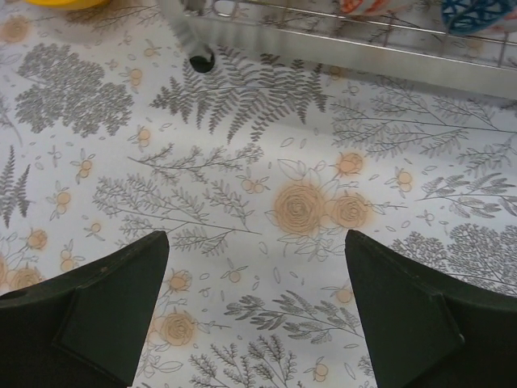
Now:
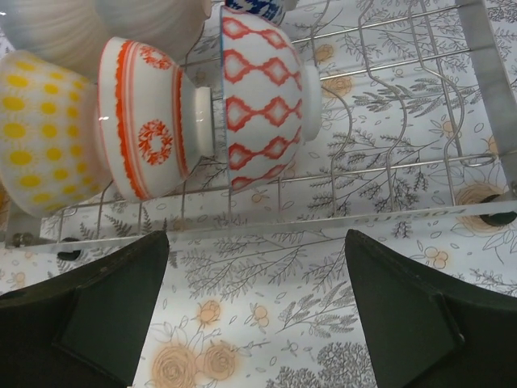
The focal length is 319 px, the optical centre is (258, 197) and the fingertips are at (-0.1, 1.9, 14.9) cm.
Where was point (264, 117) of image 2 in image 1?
out of view
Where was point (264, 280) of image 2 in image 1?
[416, 149]
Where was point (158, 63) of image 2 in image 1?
out of view
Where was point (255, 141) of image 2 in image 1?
out of view
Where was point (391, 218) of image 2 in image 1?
out of view
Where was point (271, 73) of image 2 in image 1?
out of view
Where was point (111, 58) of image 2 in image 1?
out of view
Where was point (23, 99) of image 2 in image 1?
out of view
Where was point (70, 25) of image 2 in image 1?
out of view
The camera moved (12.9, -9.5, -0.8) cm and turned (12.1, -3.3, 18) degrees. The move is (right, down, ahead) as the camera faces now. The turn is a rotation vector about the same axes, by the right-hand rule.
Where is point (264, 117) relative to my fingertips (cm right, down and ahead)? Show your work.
Match in image 1: out of view, so can't triangulate
Depth ≈ 16.3 cm
Right of the camera = (x - centre x) * depth / focal length = (264 - 258) * 16.3 / 319 = 0.3 cm
Down from the camera = (y - centre y) * depth / focal length = (117 - 197) * 16.3 / 319 = -4.1 cm
From the fingertips = (right, down, depth) - fingertips = (0.3, -4.1, 16.3) - (-0.1, 1.9, 14.9) = (0.4, -6.0, 1.4) cm
Would the fingertips close on that exact spot? no
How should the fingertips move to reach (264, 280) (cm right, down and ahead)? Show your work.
Match in image 1: (416, 149)
Lens distortion: small
With the camera's turn undone = (416, 149) rotated by (-12.1, 3.3, -18) degrees = (422, 166)
Parallax in x = 422 - 264 = 158 px
Pixels from centre = 422 - 258 = 164 px
Depth = (focal length * move right - pixels from centre * move ahead) / parallax = (319 * 12.9 - 164 * (-0.8)) / 158 = (4115.1 - (-131.2)) / 158 = 4246.3 / 158 = 26.9 cm
Right of the camera = (x - centre x) * depth / focal length = (264 - 258) * 26.9 / 319 = 0.5 cm
Down from the camera = (y - centre y) * depth / focal length = (280 - 197) * 26.9 / 319 = 7.0 cm
From the fingertips = (right, down, depth) - fingertips = (0.5, 7.0, 26.9) - (-0.1, 1.9, 14.9) = (0.6, 5.1, 12.0) cm
Would the fingertips close on that exact spot? no
